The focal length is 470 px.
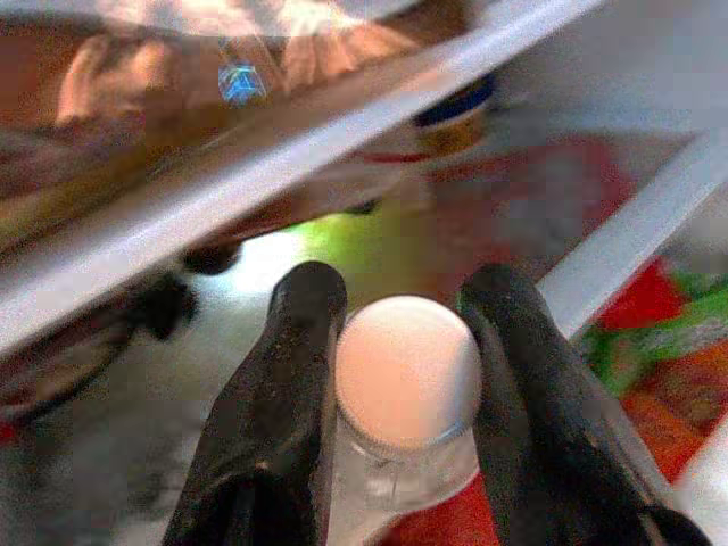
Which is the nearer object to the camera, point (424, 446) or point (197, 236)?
point (424, 446)

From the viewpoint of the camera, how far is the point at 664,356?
38.6 centimetres

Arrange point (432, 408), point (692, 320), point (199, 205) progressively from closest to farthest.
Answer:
point (432, 408) < point (199, 205) < point (692, 320)

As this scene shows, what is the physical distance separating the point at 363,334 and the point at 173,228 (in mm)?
52

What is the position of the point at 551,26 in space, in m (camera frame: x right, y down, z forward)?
(0.068, -0.091, 0.171)

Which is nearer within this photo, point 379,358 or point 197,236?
point 379,358

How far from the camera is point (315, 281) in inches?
3.71

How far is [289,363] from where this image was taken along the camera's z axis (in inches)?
2.71

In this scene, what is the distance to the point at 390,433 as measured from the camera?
78mm

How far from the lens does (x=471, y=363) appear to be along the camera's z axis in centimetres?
8.2

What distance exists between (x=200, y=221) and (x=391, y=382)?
0.059m

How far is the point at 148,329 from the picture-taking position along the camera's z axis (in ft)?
1.223

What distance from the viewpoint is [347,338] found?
86 millimetres

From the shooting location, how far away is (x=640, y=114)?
0.383 m

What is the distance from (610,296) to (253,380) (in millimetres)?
273

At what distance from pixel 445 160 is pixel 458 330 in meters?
0.395

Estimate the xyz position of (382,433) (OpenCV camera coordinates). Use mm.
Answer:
(3, 27, 78)

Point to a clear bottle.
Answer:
[407,370]
